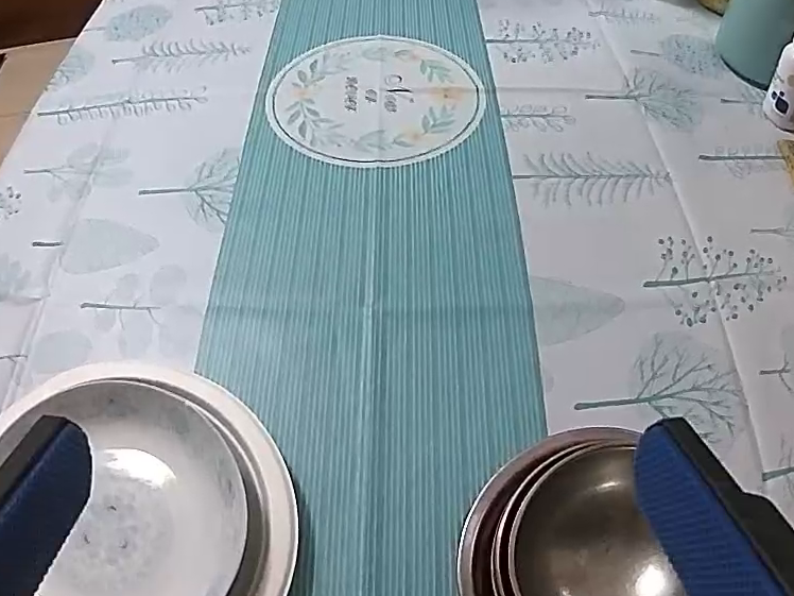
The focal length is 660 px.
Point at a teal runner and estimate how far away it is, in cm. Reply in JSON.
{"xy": [377, 253], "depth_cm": 44.7}
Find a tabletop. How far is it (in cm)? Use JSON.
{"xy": [679, 200], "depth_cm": 46.5}
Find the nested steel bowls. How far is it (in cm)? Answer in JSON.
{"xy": [573, 572], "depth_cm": 25.0}
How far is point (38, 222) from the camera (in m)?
0.486
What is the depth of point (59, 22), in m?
1.946
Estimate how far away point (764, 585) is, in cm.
6.3
